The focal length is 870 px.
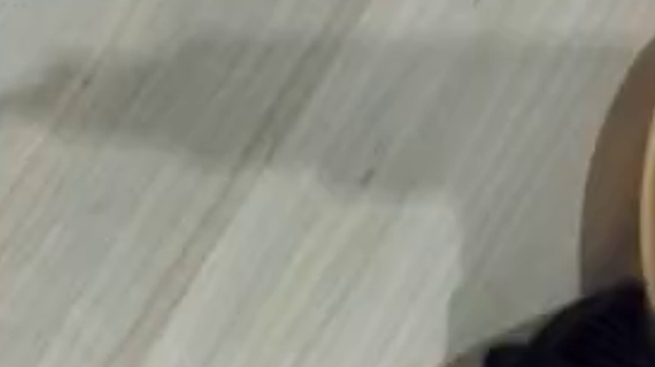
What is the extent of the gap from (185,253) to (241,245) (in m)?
0.012

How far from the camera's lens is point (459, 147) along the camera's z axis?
0.212m

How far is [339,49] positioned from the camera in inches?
8.46

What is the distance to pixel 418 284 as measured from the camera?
20.7 centimetres

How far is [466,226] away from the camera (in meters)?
0.209

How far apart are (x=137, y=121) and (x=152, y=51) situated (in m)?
0.017

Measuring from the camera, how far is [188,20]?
0.215m

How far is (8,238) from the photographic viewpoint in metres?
0.207

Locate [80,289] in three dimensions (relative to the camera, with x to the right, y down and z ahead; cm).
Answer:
(-5.4, 2.4, 20.5)

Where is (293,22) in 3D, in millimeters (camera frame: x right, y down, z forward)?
(-7, -38, 216)

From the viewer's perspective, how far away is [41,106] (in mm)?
211

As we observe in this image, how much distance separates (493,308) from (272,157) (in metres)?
0.064

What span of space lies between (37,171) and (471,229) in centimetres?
10.0

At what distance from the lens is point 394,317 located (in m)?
0.206

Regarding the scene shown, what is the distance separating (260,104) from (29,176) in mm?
53

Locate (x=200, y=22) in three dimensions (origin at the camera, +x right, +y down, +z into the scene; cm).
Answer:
(-2.9, -3.7, 21.5)

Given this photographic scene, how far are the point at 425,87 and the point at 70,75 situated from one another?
0.081 m

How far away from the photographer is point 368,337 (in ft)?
0.672
